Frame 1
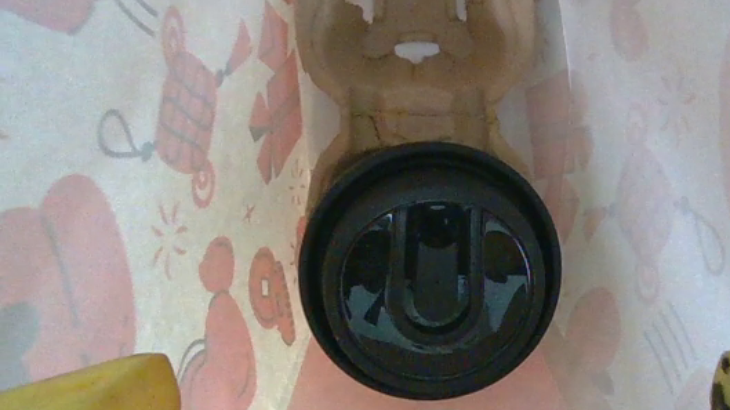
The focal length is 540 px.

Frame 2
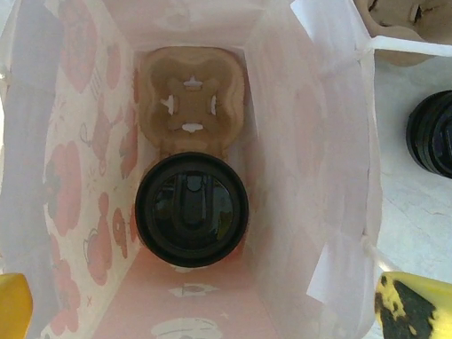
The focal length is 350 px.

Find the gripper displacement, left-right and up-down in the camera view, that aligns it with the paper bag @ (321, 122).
Approximately 6.2 centimeters right and 1.1 centimeters up.

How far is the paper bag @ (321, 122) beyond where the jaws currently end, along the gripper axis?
10.0 centimeters or so.

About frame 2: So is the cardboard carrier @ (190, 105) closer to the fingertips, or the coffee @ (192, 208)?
It would be the coffee.

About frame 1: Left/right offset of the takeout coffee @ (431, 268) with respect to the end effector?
Something like 0.3 centimeters left.

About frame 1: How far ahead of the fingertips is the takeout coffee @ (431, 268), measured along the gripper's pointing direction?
7.1 centimeters along the approach axis.

